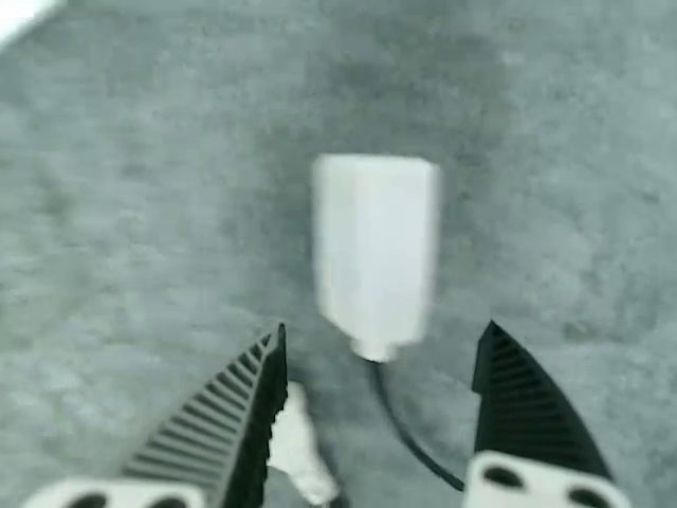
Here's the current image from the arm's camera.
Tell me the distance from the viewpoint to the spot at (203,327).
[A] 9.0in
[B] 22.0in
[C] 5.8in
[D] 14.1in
[C]
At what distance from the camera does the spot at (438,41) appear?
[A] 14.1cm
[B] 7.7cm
[A]
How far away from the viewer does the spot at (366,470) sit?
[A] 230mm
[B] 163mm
[B]
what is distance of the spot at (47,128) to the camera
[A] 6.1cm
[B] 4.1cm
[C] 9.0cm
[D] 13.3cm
[D]
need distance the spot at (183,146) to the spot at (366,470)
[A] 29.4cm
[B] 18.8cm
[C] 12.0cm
[C]
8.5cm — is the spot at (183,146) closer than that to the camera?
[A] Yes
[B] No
[B]
